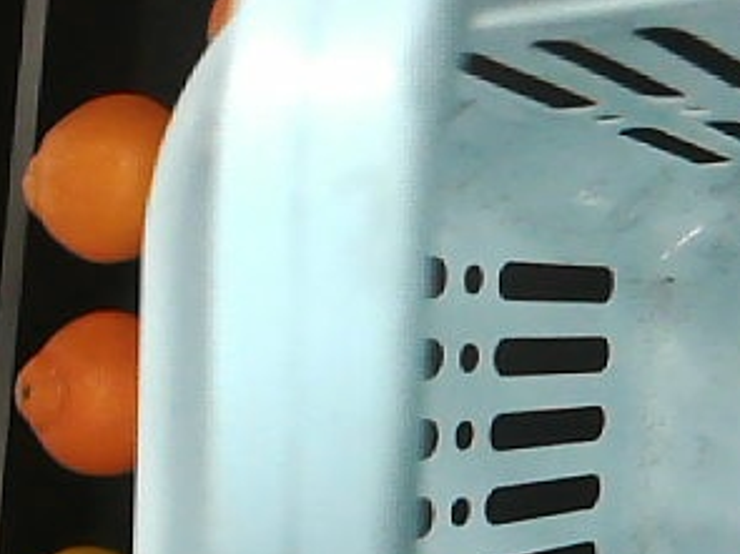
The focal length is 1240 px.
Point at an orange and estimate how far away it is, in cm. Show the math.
Pixel: (86, 179)
Edge pixels: (73, 252), (107, 95)
Size in pixels = √((107 - 73)² + (252 - 95)²) = 161 px
Actual size ≈ 8.8 cm
Depth = focal length × actual size / size in pixels = 1240 × 8.8 / 161 = 67.8 cm
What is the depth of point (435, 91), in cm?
7.7
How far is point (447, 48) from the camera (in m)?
0.079
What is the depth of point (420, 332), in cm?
7.5
